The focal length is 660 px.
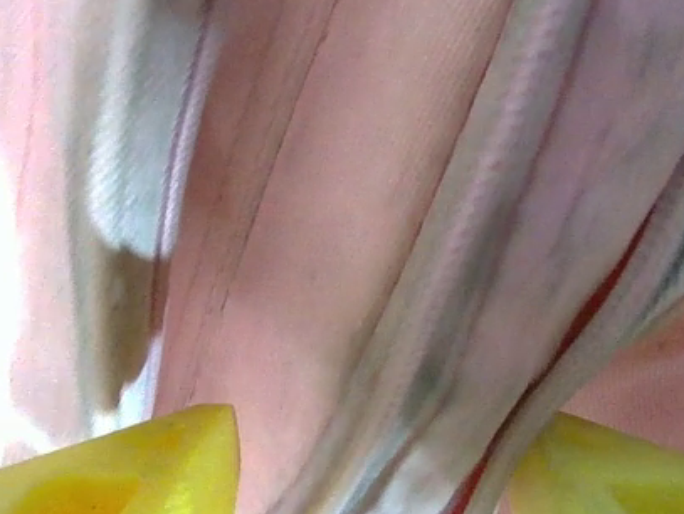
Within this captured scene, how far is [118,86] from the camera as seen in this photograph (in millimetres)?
85

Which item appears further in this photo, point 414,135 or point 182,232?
point 182,232

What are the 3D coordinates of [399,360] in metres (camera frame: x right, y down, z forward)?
(0.007, 0.013, 0.084)

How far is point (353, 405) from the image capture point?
0.298 ft

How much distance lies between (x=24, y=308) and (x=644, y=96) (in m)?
0.108

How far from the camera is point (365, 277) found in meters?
0.085

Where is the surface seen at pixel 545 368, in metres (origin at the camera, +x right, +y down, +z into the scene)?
(0.026, 0.014, 0.083)

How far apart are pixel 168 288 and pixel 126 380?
20 mm

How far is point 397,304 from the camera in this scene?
8.3 cm

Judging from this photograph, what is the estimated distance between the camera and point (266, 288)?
0.314 feet

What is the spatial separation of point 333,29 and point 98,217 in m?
0.043

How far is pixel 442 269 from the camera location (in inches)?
3.01

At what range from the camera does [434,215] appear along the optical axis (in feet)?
0.250

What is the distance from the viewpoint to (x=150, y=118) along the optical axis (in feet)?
0.286

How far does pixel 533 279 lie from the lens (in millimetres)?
78

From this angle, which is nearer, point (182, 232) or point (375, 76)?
point (375, 76)

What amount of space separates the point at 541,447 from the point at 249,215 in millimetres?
49

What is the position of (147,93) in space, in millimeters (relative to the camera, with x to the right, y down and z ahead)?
(-25, -21, 85)

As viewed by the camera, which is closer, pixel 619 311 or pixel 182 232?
pixel 619 311

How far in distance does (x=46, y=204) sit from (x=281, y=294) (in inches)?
1.63
